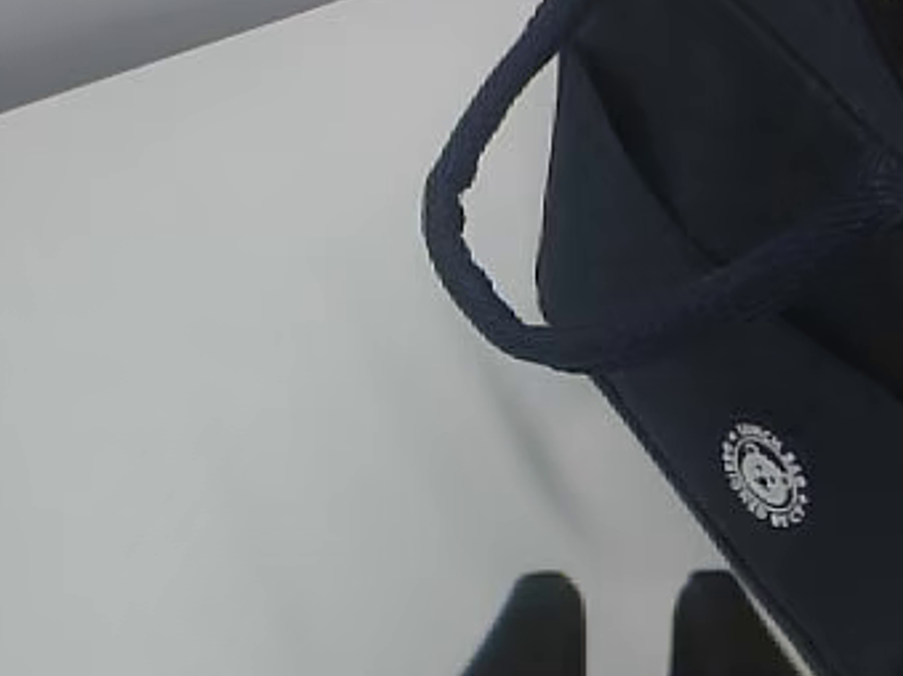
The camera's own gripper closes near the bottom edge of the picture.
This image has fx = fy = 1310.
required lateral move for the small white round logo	right
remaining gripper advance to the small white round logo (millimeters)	234
